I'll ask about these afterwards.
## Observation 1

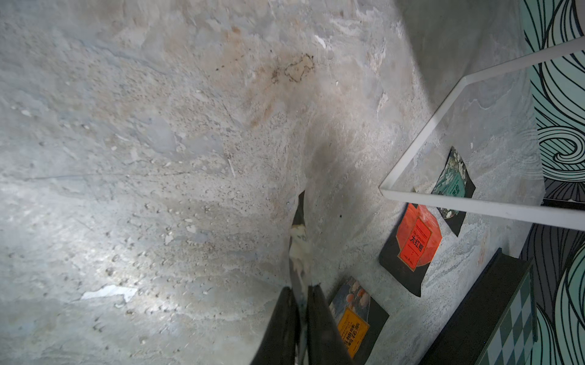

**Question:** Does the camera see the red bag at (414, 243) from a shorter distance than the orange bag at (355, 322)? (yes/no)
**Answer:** No

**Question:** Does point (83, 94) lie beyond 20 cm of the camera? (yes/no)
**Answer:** No

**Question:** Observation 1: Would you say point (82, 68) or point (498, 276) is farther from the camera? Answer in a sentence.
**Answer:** Depth comparison of point (82, 68) and point (498, 276): the farther is point (498, 276).

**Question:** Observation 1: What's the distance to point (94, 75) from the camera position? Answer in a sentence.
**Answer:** As far as I can tell, point (94, 75) is 10.1 cm from the camera.

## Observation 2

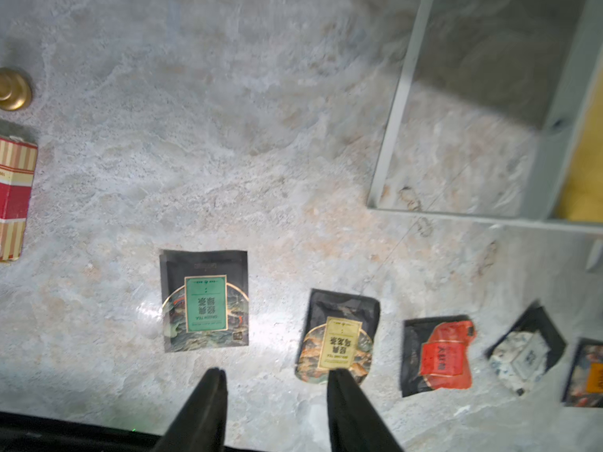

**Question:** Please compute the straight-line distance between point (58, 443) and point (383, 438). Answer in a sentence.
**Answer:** As the crow flies, point (58, 443) to point (383, 438) is 32.2 cm.

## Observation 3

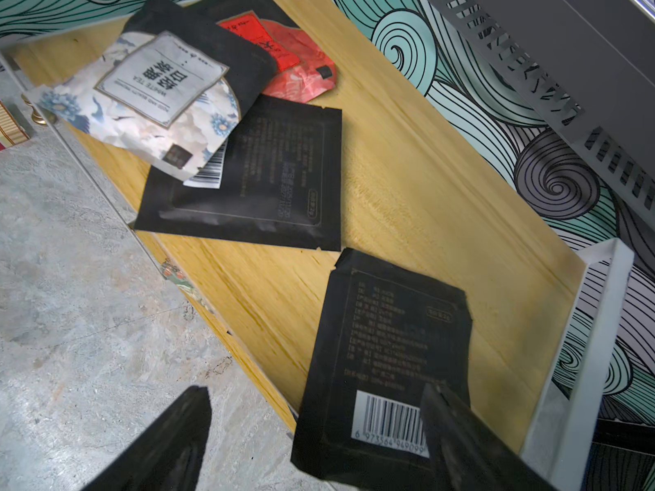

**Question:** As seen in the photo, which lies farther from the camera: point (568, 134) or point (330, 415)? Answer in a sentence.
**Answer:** Of point (568, 134) and point (330, 415), the one with the larger depth is point (568, 134).

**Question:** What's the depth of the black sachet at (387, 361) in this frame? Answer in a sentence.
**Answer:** The estimated depth of the black sachet at (387, 361) from the camera is 12.9 cm.

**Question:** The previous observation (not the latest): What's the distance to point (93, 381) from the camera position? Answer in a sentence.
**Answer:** The distance between the lens and point (93, 381) is 22.7 cm.

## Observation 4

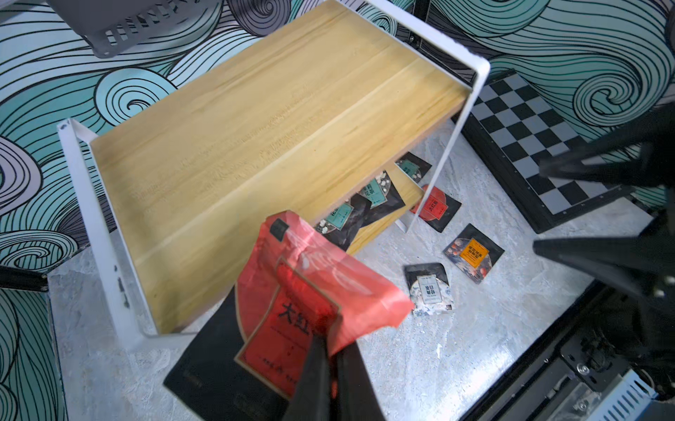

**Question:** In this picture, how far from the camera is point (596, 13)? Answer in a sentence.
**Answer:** Seen from the camera, point (596, 13) lies at a depth of 44.2 cm.

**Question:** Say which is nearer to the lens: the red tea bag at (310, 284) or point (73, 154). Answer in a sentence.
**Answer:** Comparing how far the red tea bag at (310, 284) and point (73, 154) are from the camera, the nearer is the red tea bag at (310, 284).

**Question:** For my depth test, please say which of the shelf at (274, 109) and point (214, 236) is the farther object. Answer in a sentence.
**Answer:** Between the shelf at (274, 109) and point (214, 236), the more distant from the lens is the shelf at (274, 109).

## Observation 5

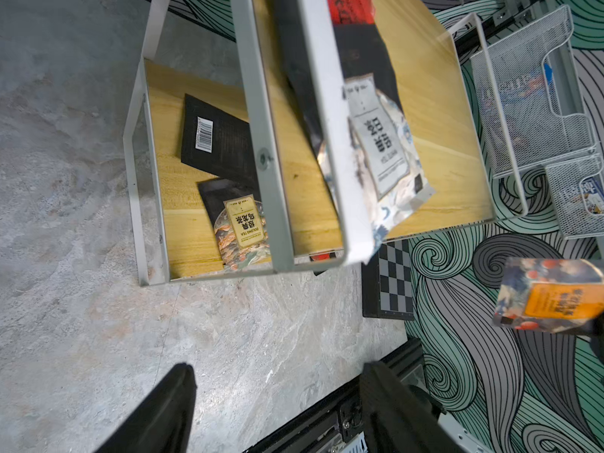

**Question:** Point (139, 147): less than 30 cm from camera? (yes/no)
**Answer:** No

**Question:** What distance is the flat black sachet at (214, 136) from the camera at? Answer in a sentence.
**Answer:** The distance from the camera to the flat black sachet at (214, 136) comes out to 26.2 cm.

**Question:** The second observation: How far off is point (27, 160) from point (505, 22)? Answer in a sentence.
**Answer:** The segment joining point (505, 22) and point (27, 160) has a length of 44.9 cm.

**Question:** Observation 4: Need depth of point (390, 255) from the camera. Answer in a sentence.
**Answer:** Measured from the camera, point (390, 255) is 49.1 cm away.

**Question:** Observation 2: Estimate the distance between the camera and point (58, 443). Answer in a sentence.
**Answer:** Point (58, 443) appears at a camera distance of 22.0 cm.

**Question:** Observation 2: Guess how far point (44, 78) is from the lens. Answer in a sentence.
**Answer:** The distance from the camera to point (44, 78) comes out to 19.8 cm.

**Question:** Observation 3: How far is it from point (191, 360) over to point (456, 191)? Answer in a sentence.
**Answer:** The distance separating point (191, 360) and point (456, 191) is roughly 39.1 cm.

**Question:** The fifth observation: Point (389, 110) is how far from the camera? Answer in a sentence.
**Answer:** The scene depth at point (389, 110) is 13.5 cm.

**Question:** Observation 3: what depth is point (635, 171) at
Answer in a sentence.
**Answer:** The camera sees point (635, 171) at a depth of 25.4 cm.

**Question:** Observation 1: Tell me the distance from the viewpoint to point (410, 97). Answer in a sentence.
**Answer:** The photo places point (410, 97) at a depth of 22.3 cm.

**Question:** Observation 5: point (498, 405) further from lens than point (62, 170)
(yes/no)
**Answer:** Yes

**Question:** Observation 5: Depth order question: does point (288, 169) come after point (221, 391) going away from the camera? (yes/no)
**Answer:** No

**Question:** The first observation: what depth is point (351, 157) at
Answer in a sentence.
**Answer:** Seen from the camera, point (351, 157) lies at a depth of 18.8 cm.

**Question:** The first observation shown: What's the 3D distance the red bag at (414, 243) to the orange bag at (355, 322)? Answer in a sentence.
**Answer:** The actual distance between the red bag at (414, 243) and the orange bag at (355, 322) is close to 10.7 cm.

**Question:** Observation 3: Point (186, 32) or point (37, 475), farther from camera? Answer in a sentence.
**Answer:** Out of point (186, 32) and point (37, 475), the one further from the camera is point (37, 475).

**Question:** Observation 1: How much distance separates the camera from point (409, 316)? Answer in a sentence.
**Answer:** The camera sees point (409, 316) at a depth of 25.6 cm.

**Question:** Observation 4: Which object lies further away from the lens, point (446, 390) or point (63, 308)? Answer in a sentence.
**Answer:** Comparing point (446, 390) with point (63, 308), the object at greater depth is point (63, 308).

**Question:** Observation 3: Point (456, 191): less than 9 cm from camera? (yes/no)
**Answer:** No

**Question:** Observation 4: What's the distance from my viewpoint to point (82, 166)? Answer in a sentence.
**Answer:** Point (82, 166) has a depth from the camera of 17.6 cm.

